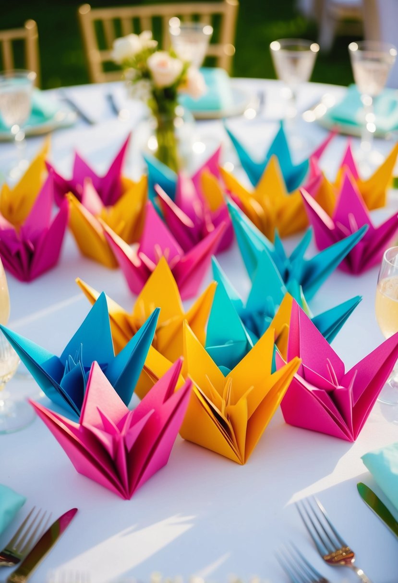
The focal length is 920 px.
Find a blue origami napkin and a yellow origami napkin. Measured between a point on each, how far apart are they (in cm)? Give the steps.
Blue origami napkin: pixel (258, 313), depth ≈ 100.1 cm
Yellow origami napkin: pixel (232, 397), depth ≈ 87.7 cm
Offset in the image plane ≈ 8.4 cm
Depth offset = 100.1 - 87.7 = 12.4 cm
Total distance = sqrt(offset in the image plane^2 + depth offset^2) = sqrt(8.4^2 + 12.4^2) = 15.0 cm
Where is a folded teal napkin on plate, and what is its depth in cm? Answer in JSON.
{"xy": [213, 92], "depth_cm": 163.2}
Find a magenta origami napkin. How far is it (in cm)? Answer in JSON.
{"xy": [121, 431], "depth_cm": 83.3}
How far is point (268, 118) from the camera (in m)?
1.624
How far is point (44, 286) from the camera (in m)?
1.129
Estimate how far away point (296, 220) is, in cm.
122.4
